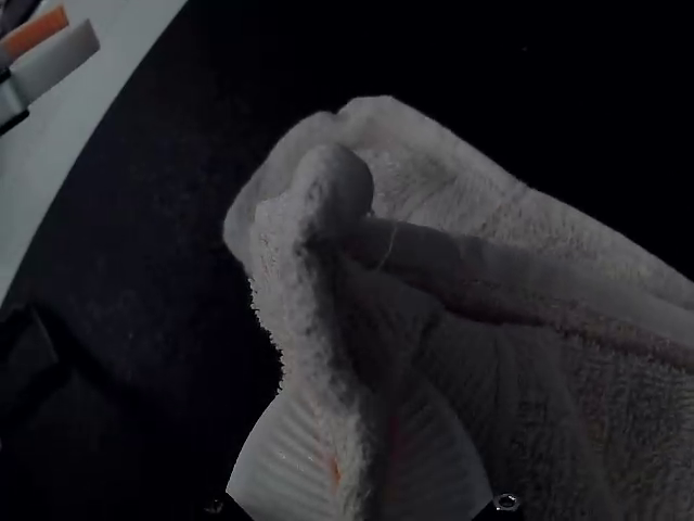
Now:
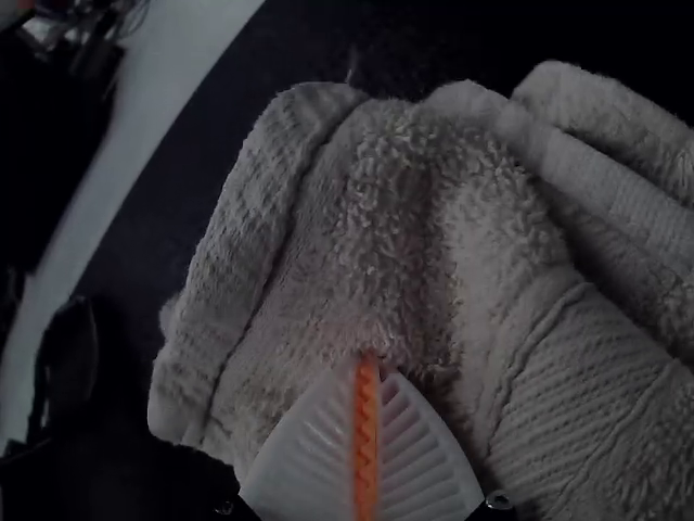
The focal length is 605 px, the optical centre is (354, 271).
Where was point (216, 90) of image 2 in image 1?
[111, 134]
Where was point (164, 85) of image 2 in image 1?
[49, 136]
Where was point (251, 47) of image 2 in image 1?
[137, 99]
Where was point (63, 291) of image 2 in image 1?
out of view
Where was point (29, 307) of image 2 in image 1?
out of view
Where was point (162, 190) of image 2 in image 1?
[75, 214]
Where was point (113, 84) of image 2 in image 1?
out of view
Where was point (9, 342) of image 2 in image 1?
out of view
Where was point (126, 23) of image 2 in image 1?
out of view
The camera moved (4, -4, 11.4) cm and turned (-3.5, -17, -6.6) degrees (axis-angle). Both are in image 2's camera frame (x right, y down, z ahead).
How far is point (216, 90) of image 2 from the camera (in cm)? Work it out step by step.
In image 1: (111, 134)
Lens distortion: too large to triangulate
Estimated depth ~ 34.8 cm
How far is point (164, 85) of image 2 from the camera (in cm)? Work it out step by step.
In image 1: (49, 136)
Lens distortion: too large to triangulate
Estimated depth ~ 51.2 cm
